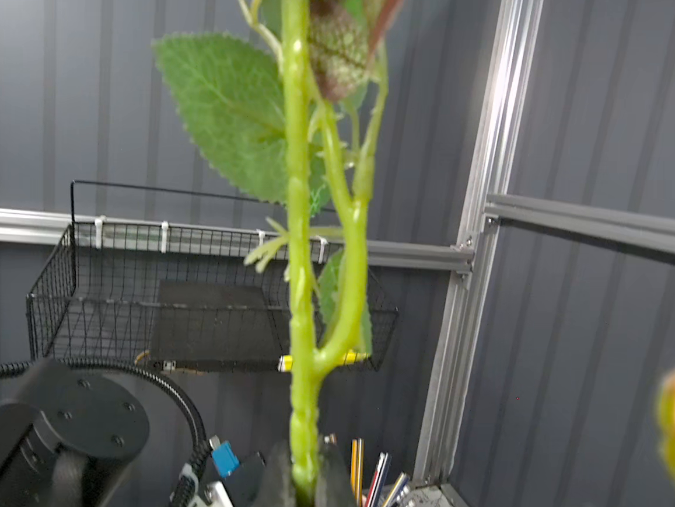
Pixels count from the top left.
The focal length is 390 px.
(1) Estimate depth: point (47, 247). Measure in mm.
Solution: 452 mm
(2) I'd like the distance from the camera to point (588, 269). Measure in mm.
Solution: 525 mm
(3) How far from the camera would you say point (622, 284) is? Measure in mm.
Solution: 490 mm
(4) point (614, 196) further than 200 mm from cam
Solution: Yes
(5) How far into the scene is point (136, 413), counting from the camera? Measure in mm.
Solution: 220 mm
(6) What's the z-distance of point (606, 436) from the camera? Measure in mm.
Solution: 500 mm
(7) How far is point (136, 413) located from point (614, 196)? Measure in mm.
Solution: 551 mm
